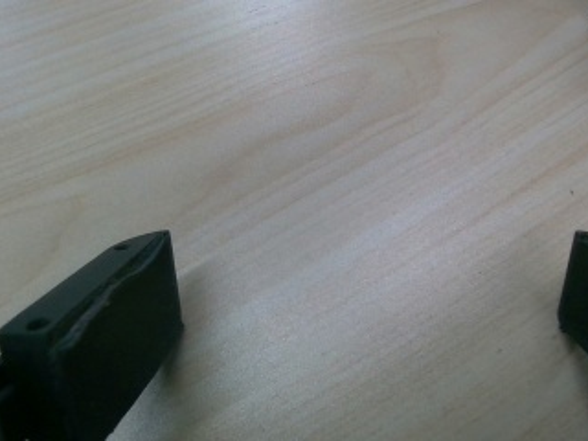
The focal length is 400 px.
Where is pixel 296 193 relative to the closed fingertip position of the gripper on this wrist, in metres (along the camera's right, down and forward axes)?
(-0.018, -0.015, 0.004)

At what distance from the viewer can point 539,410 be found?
8.5 cm

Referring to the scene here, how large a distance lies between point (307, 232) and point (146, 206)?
4.7cm

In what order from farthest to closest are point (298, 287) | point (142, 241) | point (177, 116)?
1. point (177, 116)
2. point (298, 287)
3. point (142, 241)

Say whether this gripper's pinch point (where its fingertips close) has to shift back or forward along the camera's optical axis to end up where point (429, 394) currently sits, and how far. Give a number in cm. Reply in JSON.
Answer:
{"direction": "back", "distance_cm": 2.3}

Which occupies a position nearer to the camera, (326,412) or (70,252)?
(326,412)

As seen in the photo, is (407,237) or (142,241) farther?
(407,237)

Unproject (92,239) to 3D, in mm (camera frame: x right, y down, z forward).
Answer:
(-55, 5, 115)

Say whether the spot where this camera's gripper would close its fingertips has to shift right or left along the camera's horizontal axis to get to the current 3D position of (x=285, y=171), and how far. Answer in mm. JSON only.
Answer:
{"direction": "left", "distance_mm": 21}

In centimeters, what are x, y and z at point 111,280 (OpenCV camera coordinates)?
(-3.0, 1.0, 6.9)

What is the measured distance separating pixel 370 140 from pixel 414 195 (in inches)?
0.90

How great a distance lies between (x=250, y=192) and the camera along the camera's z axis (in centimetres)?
11.8

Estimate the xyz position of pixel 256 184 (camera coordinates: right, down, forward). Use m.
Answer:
(-0.011, -0.011, 0.118)

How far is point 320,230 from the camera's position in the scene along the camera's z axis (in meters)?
0.110

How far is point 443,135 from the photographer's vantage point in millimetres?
121

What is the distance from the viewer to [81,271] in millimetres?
72

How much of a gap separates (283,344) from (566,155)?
0.100 m

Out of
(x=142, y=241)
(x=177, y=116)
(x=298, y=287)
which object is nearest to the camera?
(x=142, y=241)

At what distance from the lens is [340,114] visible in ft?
0.419

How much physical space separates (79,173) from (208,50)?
0.061 m

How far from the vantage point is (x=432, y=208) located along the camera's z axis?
0.110m

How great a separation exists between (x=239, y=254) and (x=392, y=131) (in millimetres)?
60

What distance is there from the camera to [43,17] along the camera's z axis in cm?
15.9

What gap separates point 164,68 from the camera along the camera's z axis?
0.143 meters

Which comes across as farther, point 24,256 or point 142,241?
point 24,256

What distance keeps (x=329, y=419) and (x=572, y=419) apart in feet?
0.179

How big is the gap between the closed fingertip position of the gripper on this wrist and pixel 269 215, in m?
0.027
